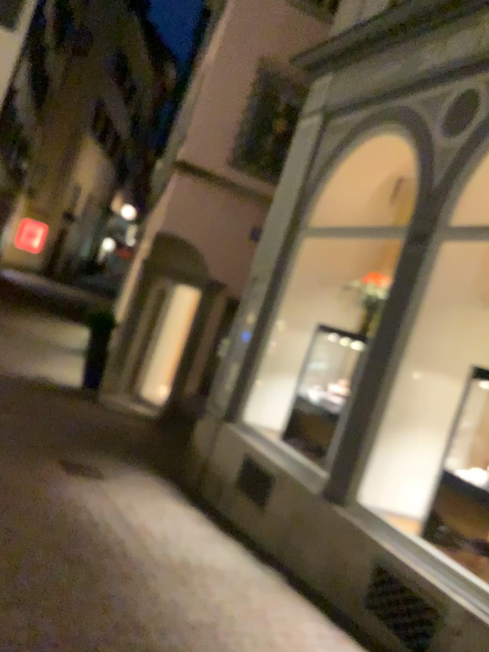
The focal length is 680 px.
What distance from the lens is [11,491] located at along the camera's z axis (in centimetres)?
473

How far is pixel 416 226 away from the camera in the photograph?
4868 mm

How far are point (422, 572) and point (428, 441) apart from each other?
4.04 feet

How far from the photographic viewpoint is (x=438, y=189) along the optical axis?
15.6 feet

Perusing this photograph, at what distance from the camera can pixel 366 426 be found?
15.6ft

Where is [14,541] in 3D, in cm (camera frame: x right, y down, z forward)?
(-131, 123, 391)

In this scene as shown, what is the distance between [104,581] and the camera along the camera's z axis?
3.72 meters

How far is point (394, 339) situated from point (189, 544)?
6.86 feet

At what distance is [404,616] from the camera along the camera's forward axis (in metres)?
3.80

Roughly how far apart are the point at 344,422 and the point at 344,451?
23 cm

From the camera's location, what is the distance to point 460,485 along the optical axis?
4.16m

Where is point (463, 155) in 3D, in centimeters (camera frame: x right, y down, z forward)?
(152, -119, 465)

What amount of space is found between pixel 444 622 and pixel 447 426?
1.66 metres

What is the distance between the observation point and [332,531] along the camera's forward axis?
468 centimetres

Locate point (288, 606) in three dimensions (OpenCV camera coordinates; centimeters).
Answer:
(27, 171, 415)

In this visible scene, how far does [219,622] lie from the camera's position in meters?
3.62
